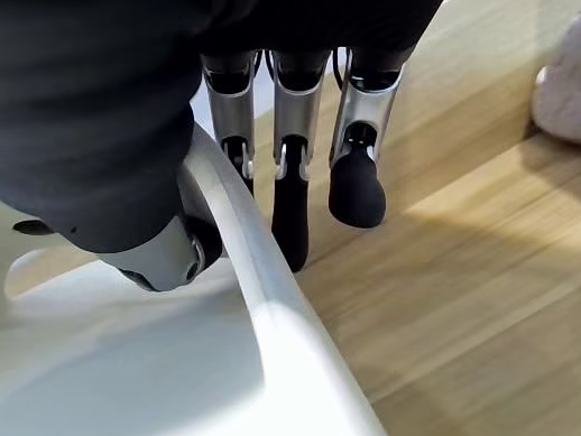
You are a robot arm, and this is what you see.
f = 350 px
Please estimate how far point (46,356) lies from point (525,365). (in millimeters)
roughly 180 mm
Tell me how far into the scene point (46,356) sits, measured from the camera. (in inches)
I'd say 5.2 in.
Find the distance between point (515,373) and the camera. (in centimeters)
I'd estimate 13.4 cm.
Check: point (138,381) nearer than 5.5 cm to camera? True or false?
false
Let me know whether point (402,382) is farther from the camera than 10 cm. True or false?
true
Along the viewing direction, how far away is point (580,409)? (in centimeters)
About 12.2 cm.
